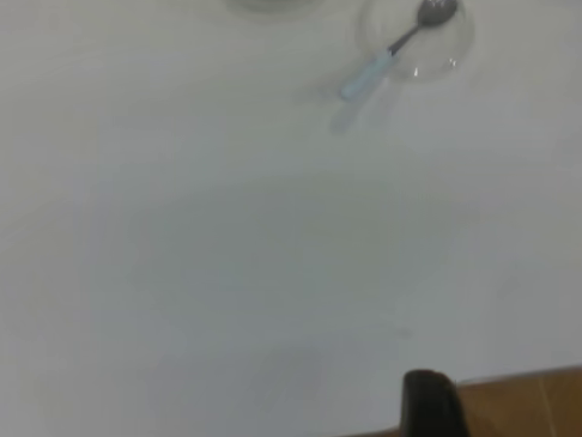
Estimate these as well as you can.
> Distance of point [303, 214] relative to point [486, 4]?
a) 4.6 inches
b) 9.0 inches
c) 33.9 inches
d) 17.5 inches
b) 9.0 inches
> What depth does the camera see point [486, 4] at?
a) 13.0 inches
b) 23.0 inches
b) 23.0 inches
> camera to point [343, 351] distance pls
a) 19.0 inches
b) 37.0 inches
a) 19.0 inches
> How far does the camera sit from point [303, 214]?
a) 11.2 inches
b) 20.5 inches
c) 37.6 inches
b) 20.5 inches
> Distance, point [358, 378] to point [430, 4]?
a) 11.8 inches
b) 17.6 inches
a) 11.8 inches
> I want to know how far point [36, 132] is from point [429, 217].
a) 6.4 inches
b) 11.5 inches
b) 11.5 inches
> is point [430, 4] closer than 30 inches to the camera
a) No
b) Yes
b) Yes
